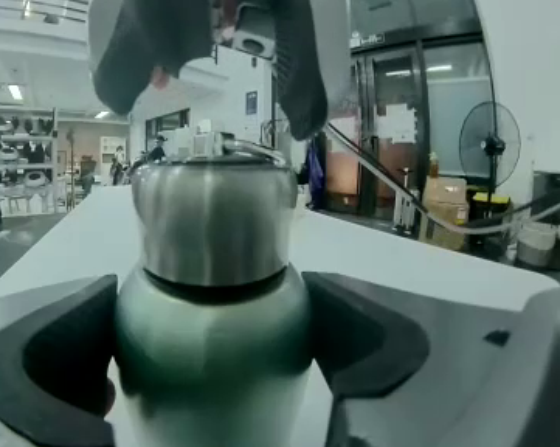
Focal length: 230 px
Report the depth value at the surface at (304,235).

Around 18.1 in

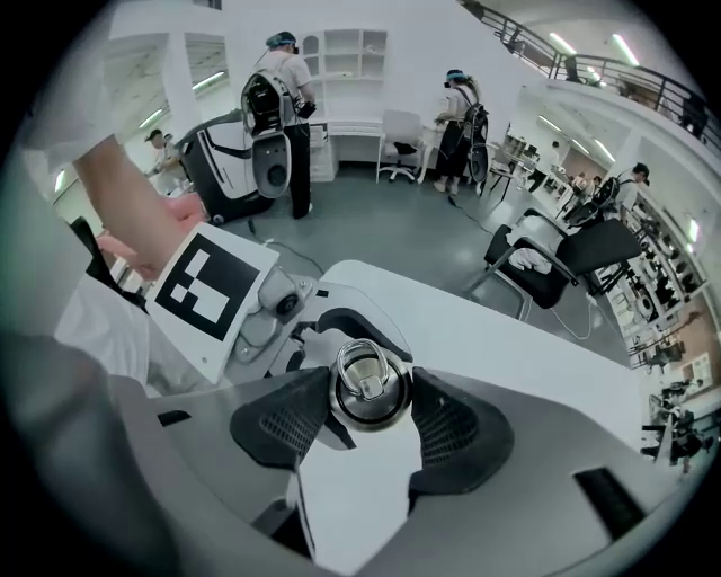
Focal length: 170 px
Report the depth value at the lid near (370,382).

Around 3.5 in

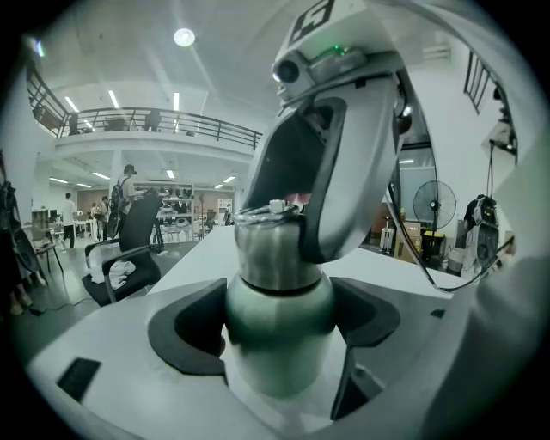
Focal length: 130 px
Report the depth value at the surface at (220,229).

Around 35.1 in

